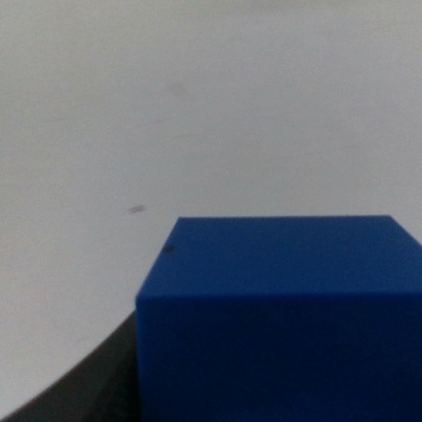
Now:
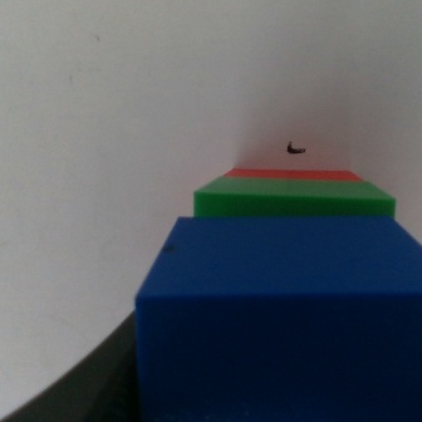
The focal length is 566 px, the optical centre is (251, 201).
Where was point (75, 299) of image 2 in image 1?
out of view
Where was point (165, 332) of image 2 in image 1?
on the gripper
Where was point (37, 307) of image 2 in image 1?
out of view
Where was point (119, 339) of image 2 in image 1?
on the gripper
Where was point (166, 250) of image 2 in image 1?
on the gripper
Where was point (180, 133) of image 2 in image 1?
out of view
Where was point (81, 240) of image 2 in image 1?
out of view
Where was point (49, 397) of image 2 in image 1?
on the gripper
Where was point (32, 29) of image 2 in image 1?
out of view
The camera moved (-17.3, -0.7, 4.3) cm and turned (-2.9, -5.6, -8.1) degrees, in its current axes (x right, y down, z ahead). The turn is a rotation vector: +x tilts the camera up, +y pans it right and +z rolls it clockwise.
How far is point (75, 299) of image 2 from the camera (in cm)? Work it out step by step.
In image 1: out of view, so can't triangulate
Depth by eye ≈ 24.4 cm
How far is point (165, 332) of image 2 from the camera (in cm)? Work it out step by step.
In image 1: it moves with the camera, so can't triangulate
Depth by eye ≈ 8.5 cm
